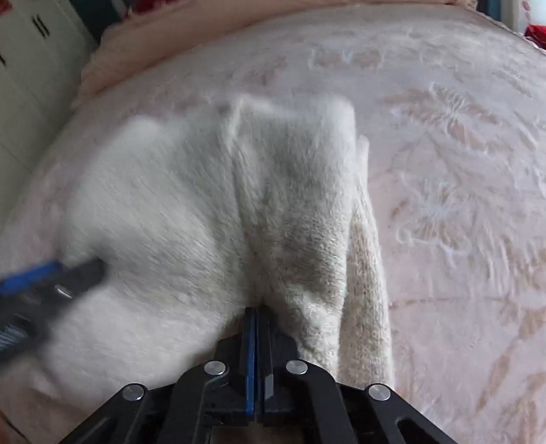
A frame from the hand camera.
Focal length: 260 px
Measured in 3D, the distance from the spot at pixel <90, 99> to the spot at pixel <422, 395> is 47 inches.
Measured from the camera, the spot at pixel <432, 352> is 4 inches away.
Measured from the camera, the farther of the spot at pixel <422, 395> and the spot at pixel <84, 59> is the spot at pixel <84, 59>.
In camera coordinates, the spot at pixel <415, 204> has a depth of 6 inches.
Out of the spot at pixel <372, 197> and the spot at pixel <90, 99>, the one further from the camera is the spot at pixel <90, 99>.
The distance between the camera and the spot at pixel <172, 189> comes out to 6 inches.
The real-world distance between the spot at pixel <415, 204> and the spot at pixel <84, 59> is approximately 87 inches.
